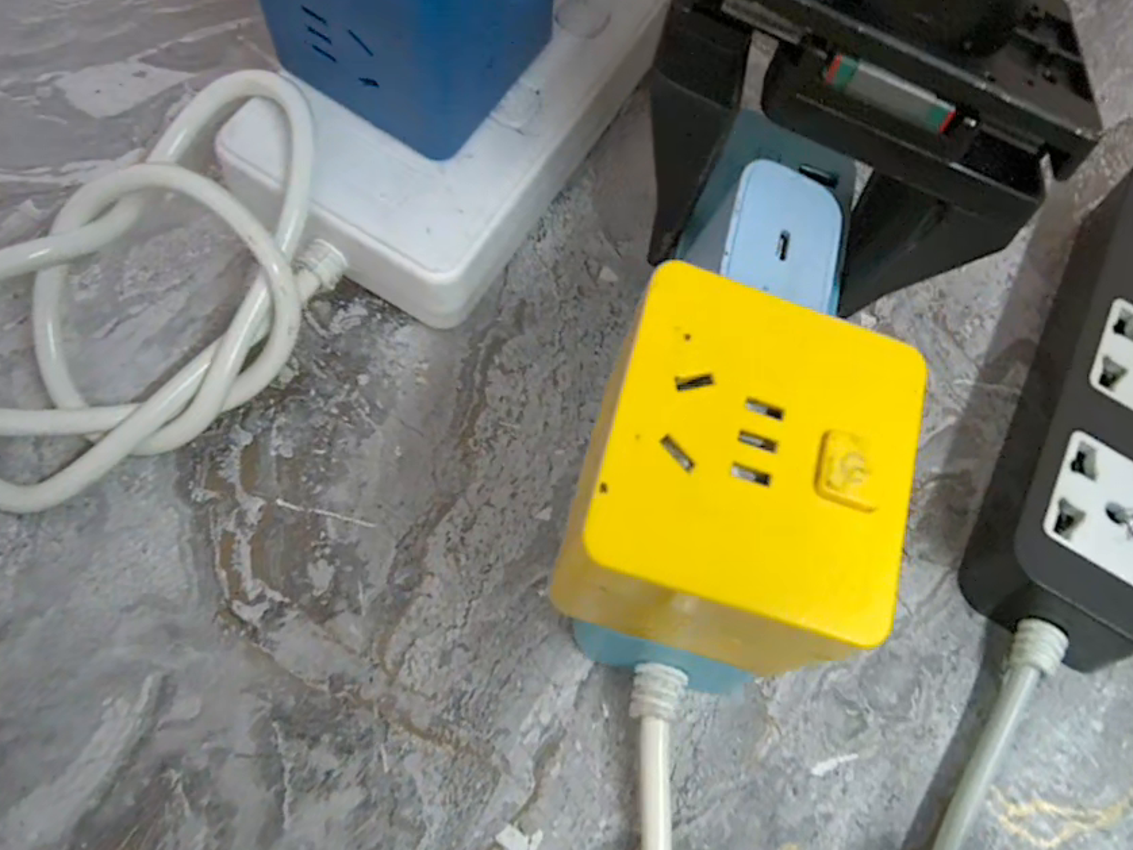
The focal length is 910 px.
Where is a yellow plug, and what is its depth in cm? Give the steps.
Position in the image: (742, 495)
Edges: (595, 430), (904, 526)
Span in pixels = √((904 - 595)² + (526 - 430)²) = 324 px
Real span ≈ 6.2 cm
Distance = focal length · real span / span in pixels = 910 · 6.2 / 324 = 17.4 cm
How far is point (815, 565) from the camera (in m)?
0.17
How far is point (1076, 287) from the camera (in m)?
0.29
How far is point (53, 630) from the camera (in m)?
0.22
